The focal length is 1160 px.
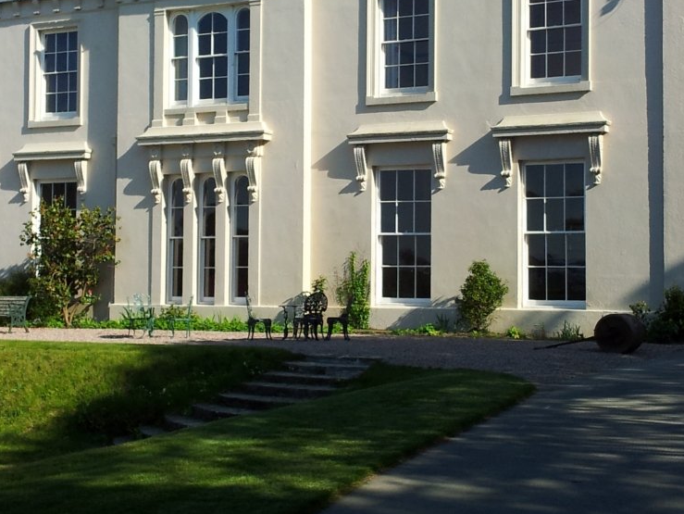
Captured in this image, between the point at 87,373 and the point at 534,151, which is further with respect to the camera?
the point at 534,151

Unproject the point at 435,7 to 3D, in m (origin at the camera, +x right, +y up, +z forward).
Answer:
(1.75, 4.66, 21.60)

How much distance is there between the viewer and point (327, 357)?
16.8 m

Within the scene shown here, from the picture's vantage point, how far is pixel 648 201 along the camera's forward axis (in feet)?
64.5

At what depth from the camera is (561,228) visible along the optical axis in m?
20.6

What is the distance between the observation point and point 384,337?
20455 millimetres

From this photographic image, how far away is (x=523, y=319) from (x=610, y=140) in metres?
3.49

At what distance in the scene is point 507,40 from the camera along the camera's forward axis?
20.9 m

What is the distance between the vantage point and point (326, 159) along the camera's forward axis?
2278 centimetres

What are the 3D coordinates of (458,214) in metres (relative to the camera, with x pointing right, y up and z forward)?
(2.14, 0.78, 21.36)

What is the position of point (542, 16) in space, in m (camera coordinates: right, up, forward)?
(3.63, 4.35, 20.86)

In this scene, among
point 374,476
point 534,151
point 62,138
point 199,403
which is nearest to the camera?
point 374,476

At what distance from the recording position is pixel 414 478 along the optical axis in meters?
8.79

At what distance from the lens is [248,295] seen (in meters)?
23.1

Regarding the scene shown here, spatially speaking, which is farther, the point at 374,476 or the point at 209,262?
the point at 209,262

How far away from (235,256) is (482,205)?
5468mm

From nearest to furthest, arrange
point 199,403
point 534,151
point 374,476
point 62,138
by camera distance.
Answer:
point 374,476 → point 199,403 → point 534,151 → point 62,138

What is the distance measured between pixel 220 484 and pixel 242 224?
15.2 m

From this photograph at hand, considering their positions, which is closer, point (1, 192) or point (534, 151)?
point (534, 151)

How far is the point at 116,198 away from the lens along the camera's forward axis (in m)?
25.0

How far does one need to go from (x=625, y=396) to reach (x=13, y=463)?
7700 millimetres

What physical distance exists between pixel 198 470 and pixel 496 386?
15.4 feet

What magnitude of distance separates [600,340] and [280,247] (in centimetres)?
778
